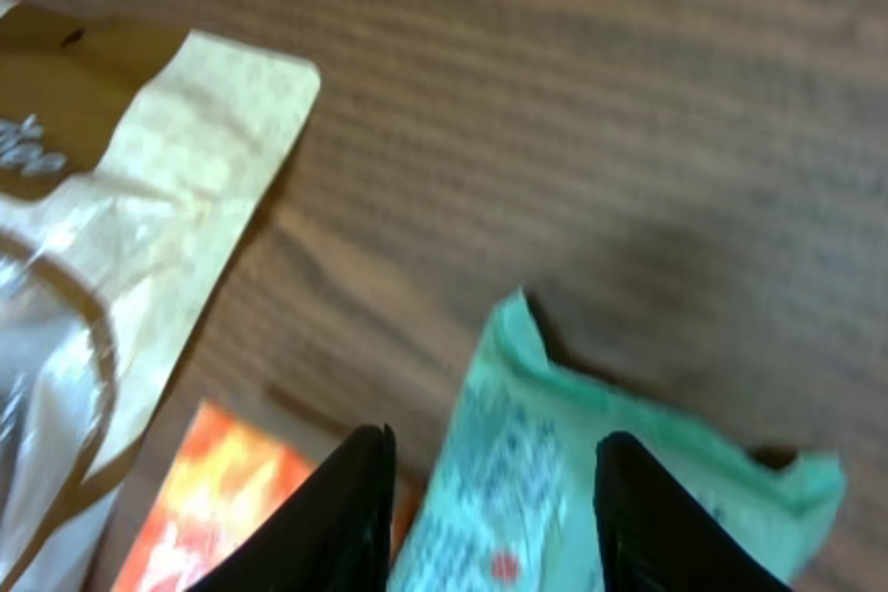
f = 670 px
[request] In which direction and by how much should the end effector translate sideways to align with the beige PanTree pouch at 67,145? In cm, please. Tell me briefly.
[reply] 11.2 centimeters to the left, roughly.
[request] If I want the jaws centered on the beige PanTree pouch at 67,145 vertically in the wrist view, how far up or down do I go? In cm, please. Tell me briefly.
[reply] Shift 1.7 centimeters up to line up.
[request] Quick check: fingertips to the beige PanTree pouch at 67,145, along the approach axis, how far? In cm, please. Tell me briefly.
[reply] About 9.2 centimeters.
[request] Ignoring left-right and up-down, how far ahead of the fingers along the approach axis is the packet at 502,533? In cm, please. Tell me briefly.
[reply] About 2.1 centimeters along the axis.
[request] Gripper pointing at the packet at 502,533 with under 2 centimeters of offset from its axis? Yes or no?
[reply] no
